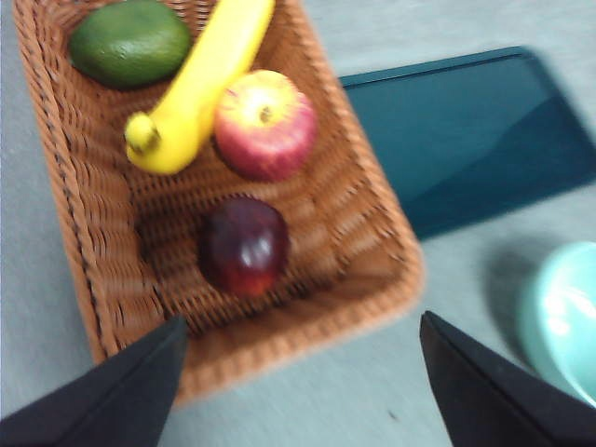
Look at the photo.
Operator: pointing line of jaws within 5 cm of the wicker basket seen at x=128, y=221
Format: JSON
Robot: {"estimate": false}
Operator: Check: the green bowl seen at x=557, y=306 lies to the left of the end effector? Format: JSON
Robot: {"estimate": false}
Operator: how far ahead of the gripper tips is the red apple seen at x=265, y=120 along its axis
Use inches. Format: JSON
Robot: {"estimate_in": 7}
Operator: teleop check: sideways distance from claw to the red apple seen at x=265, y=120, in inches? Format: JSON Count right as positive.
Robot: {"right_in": -1}
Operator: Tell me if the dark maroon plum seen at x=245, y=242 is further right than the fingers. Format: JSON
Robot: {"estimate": false}
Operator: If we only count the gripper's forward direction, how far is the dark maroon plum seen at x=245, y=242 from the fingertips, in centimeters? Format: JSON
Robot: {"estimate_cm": 12}
